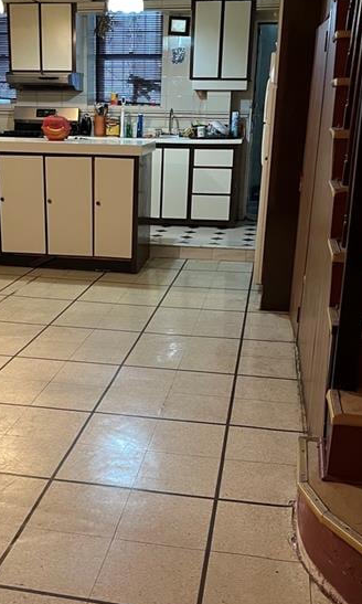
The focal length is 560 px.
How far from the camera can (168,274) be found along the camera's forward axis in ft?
15.2

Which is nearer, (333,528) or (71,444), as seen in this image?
(333,528)

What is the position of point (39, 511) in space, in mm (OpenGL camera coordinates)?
(-452, -670, -1798)

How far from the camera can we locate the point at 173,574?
61.0 inches

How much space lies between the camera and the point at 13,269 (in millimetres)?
4754

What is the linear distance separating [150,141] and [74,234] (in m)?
1.06

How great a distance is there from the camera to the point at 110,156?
4.38 meters

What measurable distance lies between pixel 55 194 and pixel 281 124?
6.51ft

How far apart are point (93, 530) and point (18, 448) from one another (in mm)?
569

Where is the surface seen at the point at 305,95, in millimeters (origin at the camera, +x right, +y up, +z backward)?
(766, 1272, -3393)

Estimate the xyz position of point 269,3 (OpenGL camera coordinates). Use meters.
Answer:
(0.99, 3.30, -6.12)

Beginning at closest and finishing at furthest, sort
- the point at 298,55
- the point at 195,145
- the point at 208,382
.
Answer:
the point at 208,382 → the point at 298,55 → the point at 195,145

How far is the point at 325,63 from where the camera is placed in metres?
2.59

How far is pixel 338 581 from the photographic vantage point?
145 cm

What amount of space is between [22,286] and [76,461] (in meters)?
2.46

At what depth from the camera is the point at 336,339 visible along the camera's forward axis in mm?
1658

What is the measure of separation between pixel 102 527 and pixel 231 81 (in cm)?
556

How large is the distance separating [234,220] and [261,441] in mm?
4473

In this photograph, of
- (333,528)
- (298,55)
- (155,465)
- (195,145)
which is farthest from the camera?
(195,145)

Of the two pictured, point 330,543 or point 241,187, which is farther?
point 241,187

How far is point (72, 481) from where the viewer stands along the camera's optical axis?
195cm

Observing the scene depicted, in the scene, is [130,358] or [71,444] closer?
[71,444]

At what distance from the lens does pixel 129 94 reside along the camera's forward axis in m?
7.07
